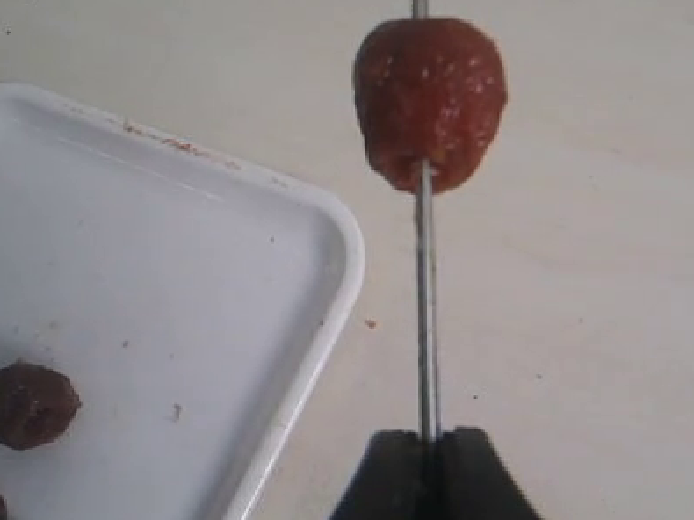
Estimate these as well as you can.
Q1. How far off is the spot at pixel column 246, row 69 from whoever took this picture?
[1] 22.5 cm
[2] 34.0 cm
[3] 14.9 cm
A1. [2] 34.0 cm

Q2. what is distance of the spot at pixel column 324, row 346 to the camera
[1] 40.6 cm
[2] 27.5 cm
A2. [2] 27.5 cm

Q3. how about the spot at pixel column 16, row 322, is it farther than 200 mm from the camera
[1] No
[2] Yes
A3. [2] Yes

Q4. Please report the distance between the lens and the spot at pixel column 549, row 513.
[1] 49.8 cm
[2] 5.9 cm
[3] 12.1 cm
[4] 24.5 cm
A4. [4] 24.5 cm

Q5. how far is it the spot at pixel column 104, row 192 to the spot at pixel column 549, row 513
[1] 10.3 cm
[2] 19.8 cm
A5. [2] 19.8 cm

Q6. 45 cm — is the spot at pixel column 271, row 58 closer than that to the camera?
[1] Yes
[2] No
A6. [1] Yes

